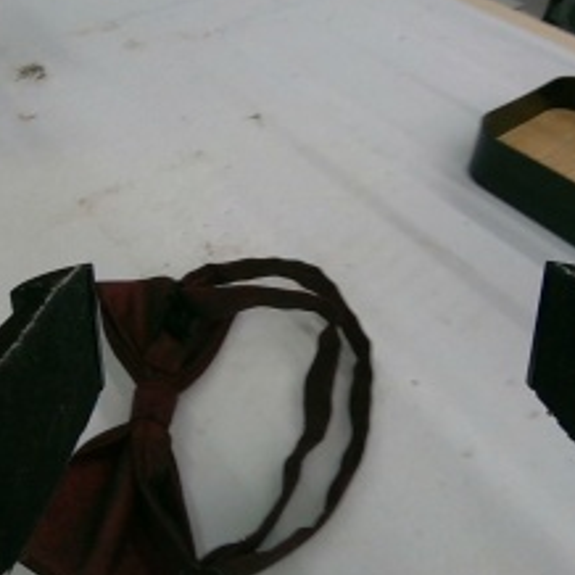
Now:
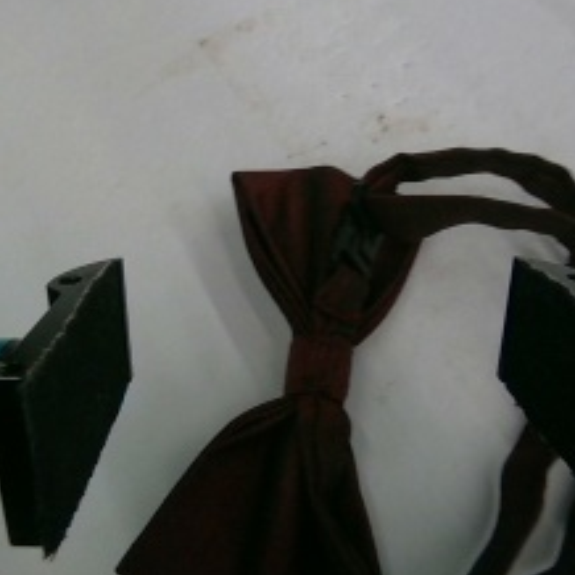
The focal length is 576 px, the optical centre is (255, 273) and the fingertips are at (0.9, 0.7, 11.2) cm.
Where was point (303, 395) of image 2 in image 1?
[136, 420]
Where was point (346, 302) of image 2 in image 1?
[168, 357]
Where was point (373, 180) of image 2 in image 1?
[189, 281]
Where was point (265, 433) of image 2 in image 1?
[110, 446]
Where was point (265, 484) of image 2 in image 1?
[108, 481]
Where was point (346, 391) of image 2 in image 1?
[171, 420]
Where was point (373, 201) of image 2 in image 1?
[185, 292]
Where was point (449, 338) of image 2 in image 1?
[250, 387]
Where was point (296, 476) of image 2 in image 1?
[130, 472]
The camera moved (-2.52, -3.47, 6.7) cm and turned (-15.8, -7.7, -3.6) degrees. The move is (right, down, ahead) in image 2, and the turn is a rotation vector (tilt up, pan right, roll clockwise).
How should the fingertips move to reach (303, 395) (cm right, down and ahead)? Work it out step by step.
Same point in image 1: (136, 420)
Lens distortion: small
Without the rotation = (136, 420) rotated by (15.8, 7.7, 3.6) degrees = (214, 252)
Parallax in y = 252 - 395 = -143 px
Pixels from centre = 252 - 273 = -21 px
Depth = (focal length · move down - pixels from centre · move ahead) / parallax = (576 · (-3.47) - (-21) · 6.7) / (-143) = (-1998.72 - (-140.7)) / (-143) = -1858.02 / (-143) = 13.0 cm
Right of the camera = (x - centre x) · depth / focal length = (303 - 255) · 13.0 / 576 = 1.1 cm
Down from the camera = (y - centre y) · depth / focal length = (395 - 273) · 13.0 / 576 = 2.8 cm
Offset = (right, down, depth) - fingertips = (1.1, 2.8, 13.0) - (0.9, 0.7, 11.2) = (0.2, 2.1, 1.8) cm
Between the fingers? no
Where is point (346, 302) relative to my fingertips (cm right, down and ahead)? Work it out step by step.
Same point in image 1: (168, 357)
Lens distortion: small
Without the rotation = (168, 357) rotated by (15.8, 7.7, 3.6) degrees = (247, 194)
Parallax in y = 194 - 302 = -108 px
Pixels from centre = 194 - 273 = -79 px
Depth = (focal length · move down - pixels from centre · move ahead) / parallax = (576 · (-3.47) - (-79) · 6.7) / (-108) = (-1998.72 - (-529.3)) / (-108) = -1469.42 / (-108) = 13.6 cm
Right of the camera = (x - centre x) · depth / focal length = (346 - 255) · 13.6 / 576 = 2.1 cm
Down from the camera = (y - centre y) · depth / focal length = (302 - 273) · 13.6 / 576 = 0.7 cm
Offset = (right, down, depth) - fingertips = (2.1, 0.7, 13.6) - (0.9, 0.7, 11.2) = (1.2, 0.0, 2.4) cm
Between the fingers? no
